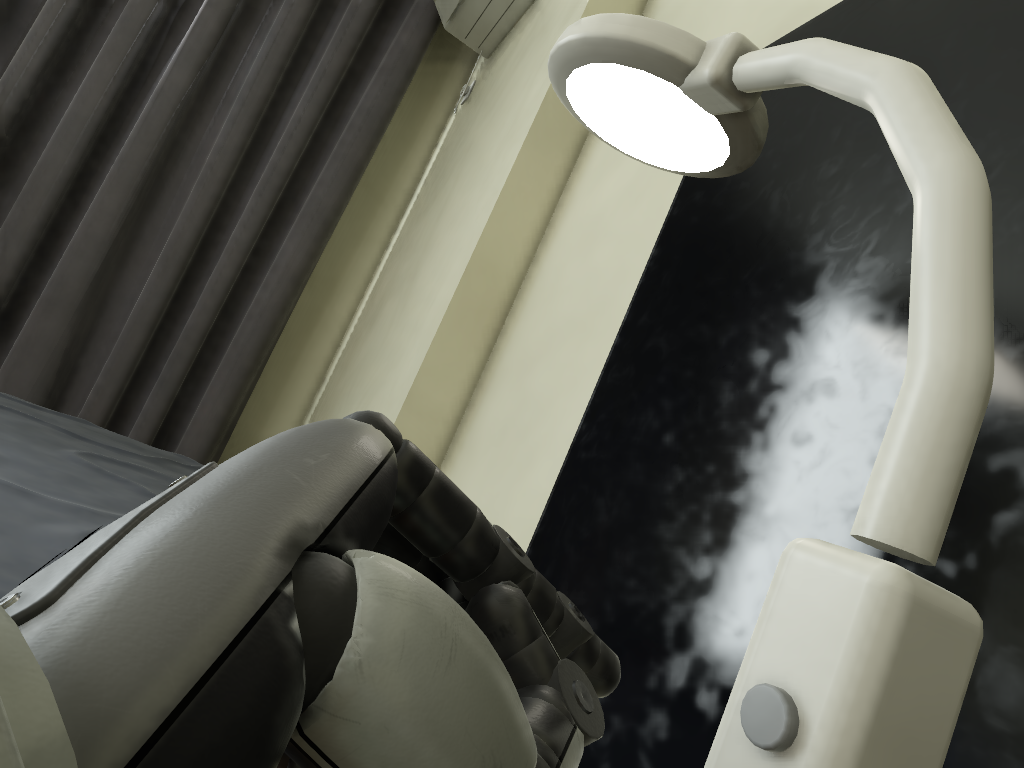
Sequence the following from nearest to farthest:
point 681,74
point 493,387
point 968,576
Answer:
point 968,576 < point 681,74 < point 493,387

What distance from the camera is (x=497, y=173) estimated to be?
1473 mm

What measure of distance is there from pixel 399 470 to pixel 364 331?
2.182m

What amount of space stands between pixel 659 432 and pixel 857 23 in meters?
0.469

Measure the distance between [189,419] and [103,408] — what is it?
27.8cm

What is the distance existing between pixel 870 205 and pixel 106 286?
96.21 inches

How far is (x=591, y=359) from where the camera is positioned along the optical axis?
3.152 ft

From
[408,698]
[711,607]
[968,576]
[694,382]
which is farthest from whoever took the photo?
[694,382]

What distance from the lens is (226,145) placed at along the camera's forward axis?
229.1 cm

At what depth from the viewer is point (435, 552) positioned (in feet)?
0.406

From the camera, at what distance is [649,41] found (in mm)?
396

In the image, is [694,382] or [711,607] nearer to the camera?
[711,607]

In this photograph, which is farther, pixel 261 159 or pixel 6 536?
pixel 261 159

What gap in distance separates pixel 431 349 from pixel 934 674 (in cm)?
120.0

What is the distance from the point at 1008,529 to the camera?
0.339 metres

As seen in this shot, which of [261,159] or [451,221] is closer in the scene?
[451,221]

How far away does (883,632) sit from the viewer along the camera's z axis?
15.6 cm

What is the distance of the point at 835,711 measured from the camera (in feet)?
0.508

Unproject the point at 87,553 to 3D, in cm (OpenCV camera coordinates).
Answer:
(-4.3, 1.7, 6.4)

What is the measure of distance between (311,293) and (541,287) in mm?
1654

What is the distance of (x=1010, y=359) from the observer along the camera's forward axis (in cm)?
37.6

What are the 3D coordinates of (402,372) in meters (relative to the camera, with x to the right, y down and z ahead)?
(-0.249, -0.026, 1.432)

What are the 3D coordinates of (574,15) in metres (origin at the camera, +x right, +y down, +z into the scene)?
(0.148, -0.873, 1.493)
